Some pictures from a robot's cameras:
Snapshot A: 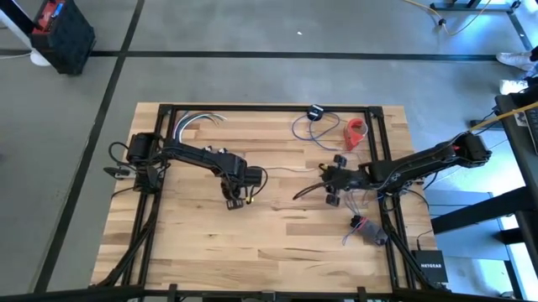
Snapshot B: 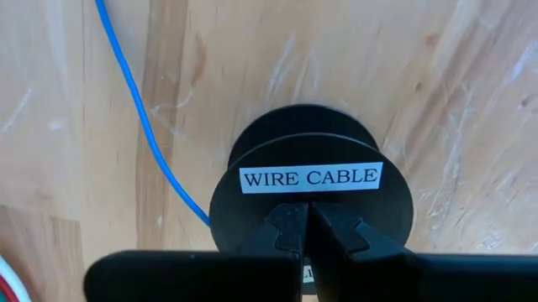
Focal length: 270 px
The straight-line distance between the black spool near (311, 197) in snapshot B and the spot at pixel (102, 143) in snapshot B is 9.0 cm.
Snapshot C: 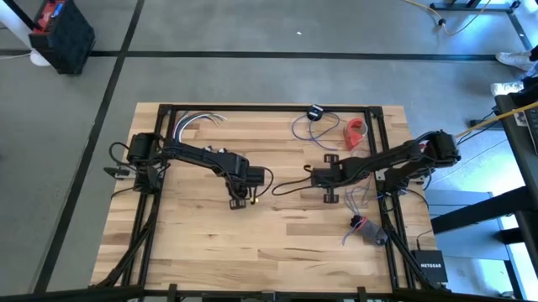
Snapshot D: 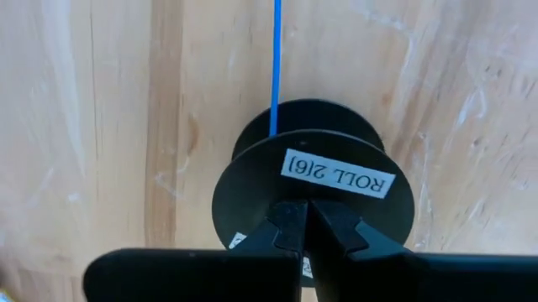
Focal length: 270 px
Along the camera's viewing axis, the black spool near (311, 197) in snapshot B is 9.2 cm out.
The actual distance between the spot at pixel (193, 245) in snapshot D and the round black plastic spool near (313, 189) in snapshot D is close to 7.7 cm.
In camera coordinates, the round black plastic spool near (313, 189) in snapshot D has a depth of 9.3 cm.
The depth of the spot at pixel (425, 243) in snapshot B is 12.9 cm.
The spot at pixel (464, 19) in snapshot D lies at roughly 10.1 cm from the camera.
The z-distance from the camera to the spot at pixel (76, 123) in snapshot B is 11.1 cm.
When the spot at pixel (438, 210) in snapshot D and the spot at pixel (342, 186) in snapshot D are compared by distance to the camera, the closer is the spot at pixel (342, 186) in snapshot D.
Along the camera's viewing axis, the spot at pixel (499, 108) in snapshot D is 11.2 cm out.
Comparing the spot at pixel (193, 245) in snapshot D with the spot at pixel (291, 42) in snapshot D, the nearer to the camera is the spot at pixel (291, 42) in snapshot D.
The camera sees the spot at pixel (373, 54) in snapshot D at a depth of 10.6 cm.
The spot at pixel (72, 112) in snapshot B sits 10.9 cm from the camera.
